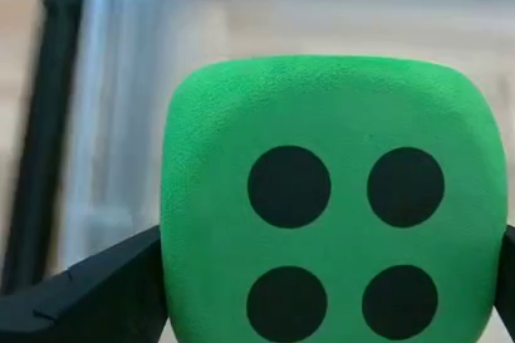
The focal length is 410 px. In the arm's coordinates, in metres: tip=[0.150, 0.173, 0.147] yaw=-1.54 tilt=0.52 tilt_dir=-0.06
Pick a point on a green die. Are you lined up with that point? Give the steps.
Green die: pixel (329, 216)
Spot straight below the gripper: (332, 233)
Offset right in the image ≈ -0.005 m
Offset up in the image ≈ 0.003 m
Image right, in the arm's axes = (cos(yaw), sin(yaw)) = (cos(-1.54), sin(-1.54)) = (0.031, -1.000)
Image up, in the arm's axes = (-sin(yaw), cos(yaw)) = (1.000, 0.031)
Move = offset right × image right + offset up × image up = -0.005 × (0.031, -1.000) + 0.003 × (1.000, 0.031) = (0.003, 0.005) m
New position = tip + move = (0.150, 0.173) + (0.003, 0.005) = (0.153, 0.178) m
Length of the move = √(0.003² + 0.005²) = 0.006 m
Lined up (within 0.02 m)? 0.006 < 0.02, so yes
